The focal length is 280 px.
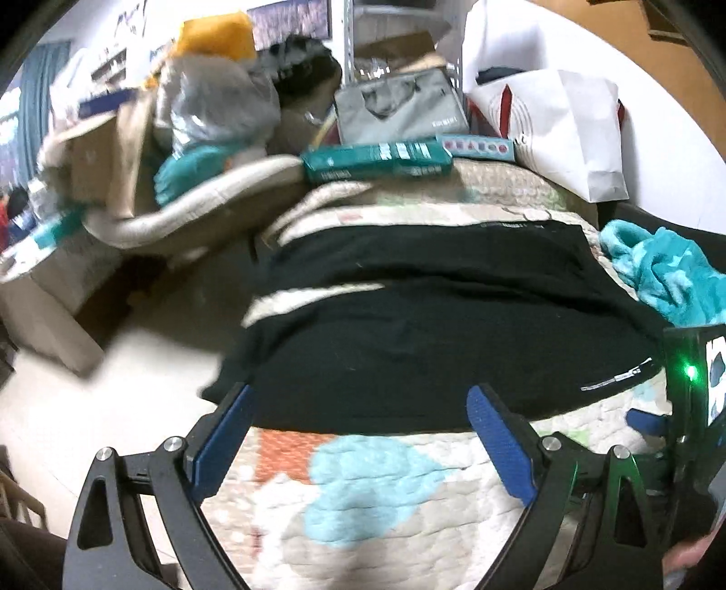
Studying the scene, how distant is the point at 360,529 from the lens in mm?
127

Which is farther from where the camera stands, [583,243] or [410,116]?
[410,116]

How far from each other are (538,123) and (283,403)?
0.734 metres

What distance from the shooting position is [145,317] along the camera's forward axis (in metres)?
0.844

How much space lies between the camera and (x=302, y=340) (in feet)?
0.829

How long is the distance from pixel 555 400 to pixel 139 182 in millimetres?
865

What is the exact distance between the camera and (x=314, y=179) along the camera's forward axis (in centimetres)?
55.1

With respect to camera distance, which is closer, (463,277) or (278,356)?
(278,356)

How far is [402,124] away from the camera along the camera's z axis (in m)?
0.667

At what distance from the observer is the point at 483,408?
94 millimetres

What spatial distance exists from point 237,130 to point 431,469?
2.563 feet

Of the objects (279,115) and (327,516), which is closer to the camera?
(327,516)

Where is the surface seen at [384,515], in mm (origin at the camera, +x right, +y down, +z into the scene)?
(13, 128, 134)

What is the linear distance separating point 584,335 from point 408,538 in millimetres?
266

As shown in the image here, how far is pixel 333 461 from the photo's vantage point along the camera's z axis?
16.7 cm

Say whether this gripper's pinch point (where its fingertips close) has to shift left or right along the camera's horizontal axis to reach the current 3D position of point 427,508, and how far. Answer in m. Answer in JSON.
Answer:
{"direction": "right", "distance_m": 0.040}

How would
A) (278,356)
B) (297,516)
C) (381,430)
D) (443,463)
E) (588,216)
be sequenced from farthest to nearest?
1. (588,216)
2. (278,356)
3. (381,430)
4. (443,463)
5. (297,516)

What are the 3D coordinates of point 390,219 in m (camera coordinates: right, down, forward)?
(0.048, -0.147, 0.462)

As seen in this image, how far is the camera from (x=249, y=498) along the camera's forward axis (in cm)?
14.6

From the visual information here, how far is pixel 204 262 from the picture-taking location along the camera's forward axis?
1.173 m

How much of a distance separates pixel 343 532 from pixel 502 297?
278 millimetres

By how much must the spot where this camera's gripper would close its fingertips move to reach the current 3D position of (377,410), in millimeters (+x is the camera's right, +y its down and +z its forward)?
(11, 43, 64)

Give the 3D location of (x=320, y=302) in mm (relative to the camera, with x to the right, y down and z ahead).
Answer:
(-43, -4, 283)

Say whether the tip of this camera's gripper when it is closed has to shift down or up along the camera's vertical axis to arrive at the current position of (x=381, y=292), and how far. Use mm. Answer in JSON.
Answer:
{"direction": "up", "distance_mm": 48}

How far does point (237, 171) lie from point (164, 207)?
0.697 feet

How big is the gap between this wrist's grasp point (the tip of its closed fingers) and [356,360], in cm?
10.0

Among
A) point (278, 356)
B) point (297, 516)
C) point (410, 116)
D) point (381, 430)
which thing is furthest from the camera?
point (410, 116)
